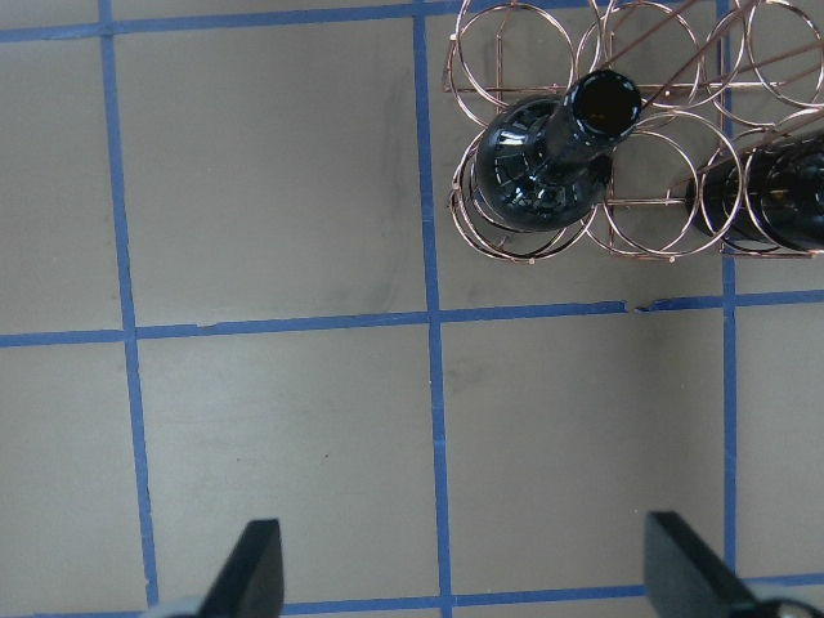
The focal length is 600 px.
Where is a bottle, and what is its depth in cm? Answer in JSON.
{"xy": [542, 160], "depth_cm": 27.6}
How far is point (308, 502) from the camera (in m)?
0.489
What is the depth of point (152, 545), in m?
0.491
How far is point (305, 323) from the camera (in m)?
0.477
